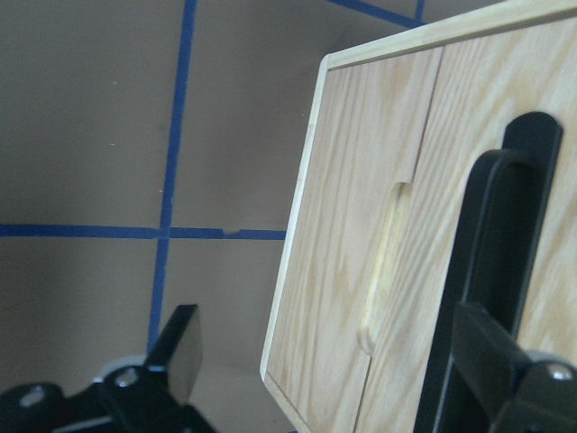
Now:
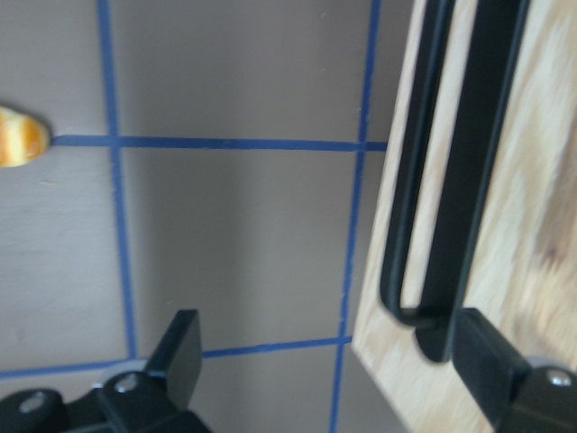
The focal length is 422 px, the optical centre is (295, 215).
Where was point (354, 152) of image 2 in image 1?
[155, 240]
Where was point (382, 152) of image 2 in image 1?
[189, 239]
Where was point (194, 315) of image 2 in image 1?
on the gripper
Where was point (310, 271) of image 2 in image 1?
hidden
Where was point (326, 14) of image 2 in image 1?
[117, 82]
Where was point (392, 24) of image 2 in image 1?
[200, 101]
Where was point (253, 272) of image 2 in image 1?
hidden
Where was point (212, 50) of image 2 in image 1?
out of view
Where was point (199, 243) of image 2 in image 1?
out of view
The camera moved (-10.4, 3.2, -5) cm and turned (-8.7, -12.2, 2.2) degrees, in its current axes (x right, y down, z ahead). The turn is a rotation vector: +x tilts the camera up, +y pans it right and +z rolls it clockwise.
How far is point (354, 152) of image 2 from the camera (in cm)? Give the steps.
Match in image 1: (155, 240)
Lens distortion: small
Without the rotation = (155, 240) rotated by (8.7, 12.2, -2.2) degrees = (249, 179)
Parallax in x = 249 − 354 = -105 px
Pixels from centre = 249 − 295 = -46 px
Depth = (focal length × move right − pixels from centre × move ahead) ÷ parallax = (422 × (-10.4) − (-46) × (-5)) ÷ (-105) = (-4388.8 − 230) ÷ (-105) = -4618.8 ÷ (-105) = 44.0 cm
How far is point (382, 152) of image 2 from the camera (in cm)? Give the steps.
Match in image 1: (189, 239)
Lens distortion: small
Without the rotation = (189, 239) rotated by (8.7, 12.2, -2.2) degrees = (281, 177)
Parallax in x = 281 − 382 = -101 px
Pixels from centre = 281 − 295 = -14 px
Depth = (focal length × move right − pixels from centre × move ahead) ÷ parallax = (422 × (-10.4) − (-14) × (-5)) ÷ (-101) = (-4388.8 − 70) ÷ (-101) = -4458.8 ÷ (-101) = 44.1 cm
